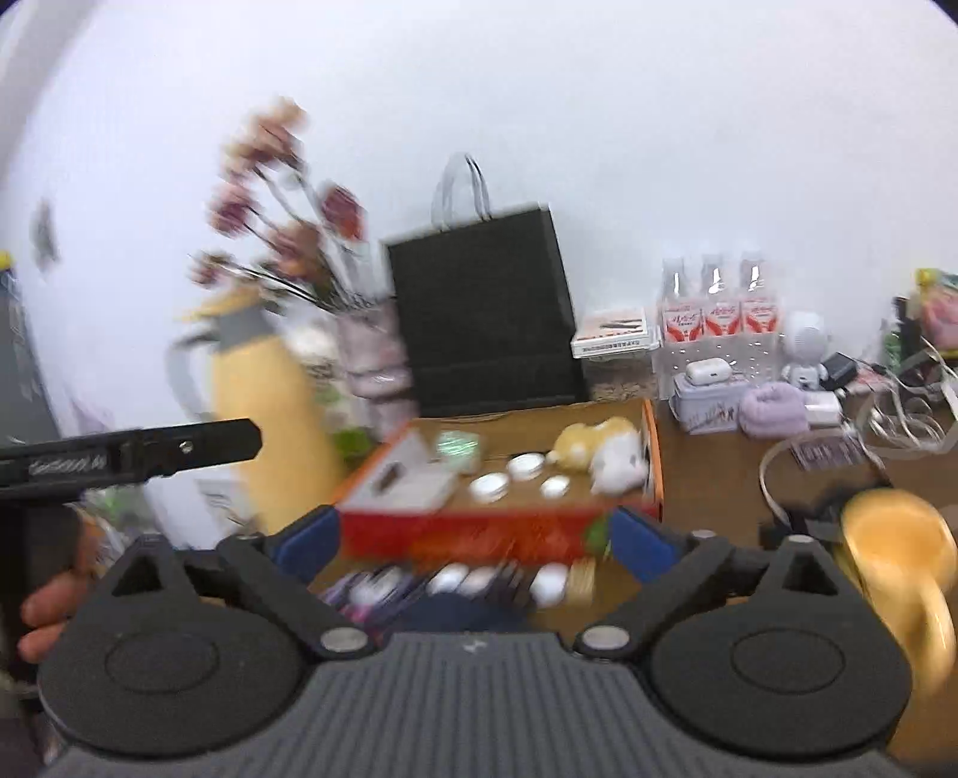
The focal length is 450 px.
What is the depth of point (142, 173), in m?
0.829
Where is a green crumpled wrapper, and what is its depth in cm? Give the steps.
Pixel: (458, 446)
Opposite edges: (433, 449), (481, 455)
Apparent size = √((481 − 433)² + (455 − 449)²) = 48 px
True size ≈ 6.2 cm
Depth = focal length × true size ÷ apparent size = 450 × 6.2 ÷ 48 = 58.1 cm
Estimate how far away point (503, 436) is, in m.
0.597
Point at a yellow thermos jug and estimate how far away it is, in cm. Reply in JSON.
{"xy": [270, 413], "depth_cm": 47.3}
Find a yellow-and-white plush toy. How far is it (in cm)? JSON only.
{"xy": [605, 449], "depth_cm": 46.7}
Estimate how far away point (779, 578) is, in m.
0.064
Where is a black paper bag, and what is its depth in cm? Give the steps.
Pixel: (485, 318)
Opposite edges: (401, 336), (571, 301)
Apparent size = √((571 − 401)² + (336 − 301)²) = 174 px
True size ≈ 25.6 cm
Depth = focal length × true size ÷ apparent size = 450 × 25.6 ÷ 174 = 66.2 cm
